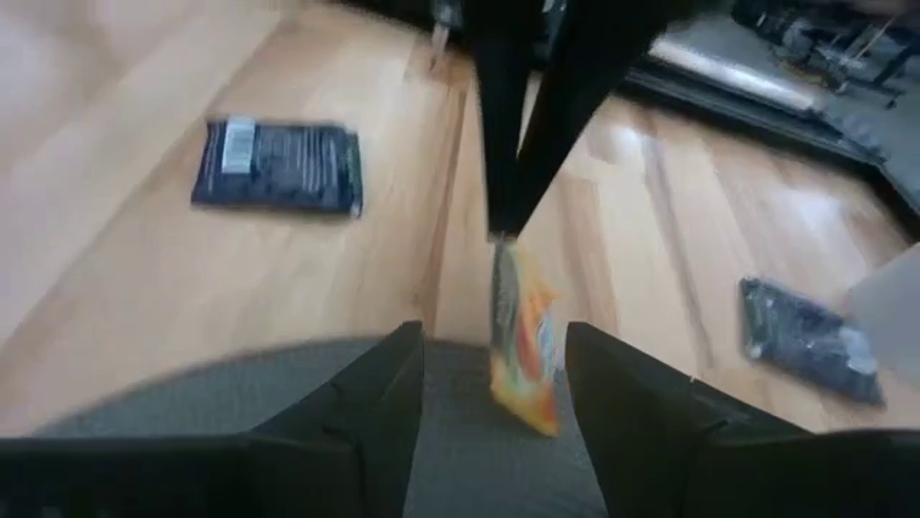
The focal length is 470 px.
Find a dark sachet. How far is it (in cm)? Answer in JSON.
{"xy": [276, 166], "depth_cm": 22.0}
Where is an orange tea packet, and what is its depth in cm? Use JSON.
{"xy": [522, 294], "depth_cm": 15.2}
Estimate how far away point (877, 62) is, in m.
3.631
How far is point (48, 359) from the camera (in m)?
0.150
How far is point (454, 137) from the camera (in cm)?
29.4
